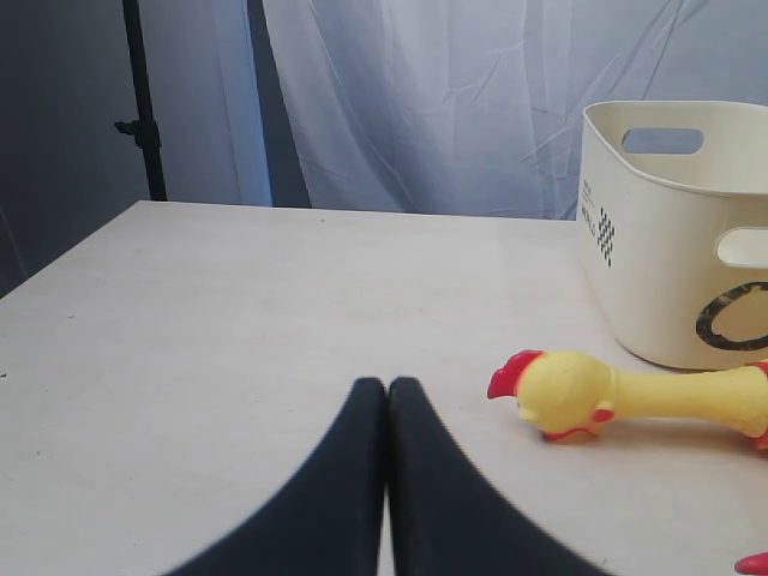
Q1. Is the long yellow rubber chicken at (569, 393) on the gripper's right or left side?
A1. Right.

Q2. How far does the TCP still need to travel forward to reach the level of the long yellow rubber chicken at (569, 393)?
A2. Approximately 20.0 cm.

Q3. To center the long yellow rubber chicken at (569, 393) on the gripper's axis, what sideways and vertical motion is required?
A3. Right: 10.8 cm, then down: 12.4 cm.

